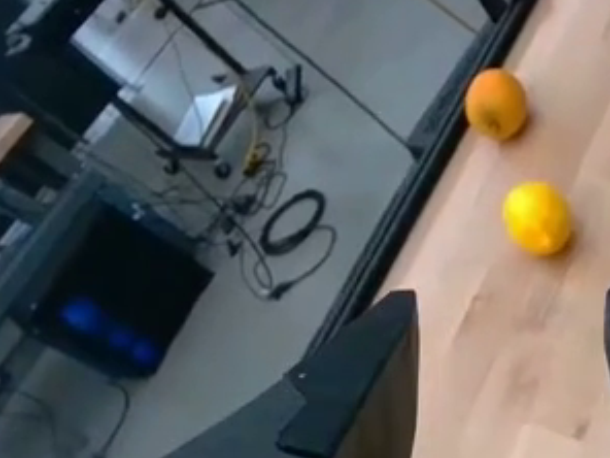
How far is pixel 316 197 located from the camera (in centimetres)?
264.8

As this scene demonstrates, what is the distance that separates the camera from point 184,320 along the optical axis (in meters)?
2.792

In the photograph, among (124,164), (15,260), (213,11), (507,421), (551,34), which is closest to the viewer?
(507,421)

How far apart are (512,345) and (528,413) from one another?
5.9 cm

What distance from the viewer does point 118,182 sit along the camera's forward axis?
3000 mm

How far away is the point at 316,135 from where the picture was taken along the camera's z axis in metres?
2.959

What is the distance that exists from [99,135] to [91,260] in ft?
3.477

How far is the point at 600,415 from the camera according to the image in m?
0.403

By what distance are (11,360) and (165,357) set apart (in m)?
0.697

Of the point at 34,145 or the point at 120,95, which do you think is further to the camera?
the point at 120,95

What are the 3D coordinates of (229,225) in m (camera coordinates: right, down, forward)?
(-0.305, -0.015, 3.013)

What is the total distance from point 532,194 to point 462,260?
0.344 feet

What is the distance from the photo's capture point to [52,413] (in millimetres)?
3072

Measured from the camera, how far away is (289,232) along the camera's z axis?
2.621 m

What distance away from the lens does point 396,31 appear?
302.5cm

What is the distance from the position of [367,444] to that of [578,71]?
0.623 meters

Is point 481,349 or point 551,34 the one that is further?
point 551,34

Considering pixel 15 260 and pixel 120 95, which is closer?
pixel 15 260

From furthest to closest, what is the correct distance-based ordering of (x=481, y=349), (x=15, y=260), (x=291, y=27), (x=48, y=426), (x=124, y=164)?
(x=291, y=27) → (x=124, y=164) → (x=48, y=426) → (x=15, y=260) → (x=481, y=349)

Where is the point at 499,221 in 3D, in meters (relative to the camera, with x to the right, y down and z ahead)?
(0.172, -0.006, 0.571)

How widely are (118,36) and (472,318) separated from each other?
11.293ft

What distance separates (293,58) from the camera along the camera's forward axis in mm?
3502

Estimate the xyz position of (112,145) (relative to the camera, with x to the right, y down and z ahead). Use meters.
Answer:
(-0.910, -0.410, 3.504)
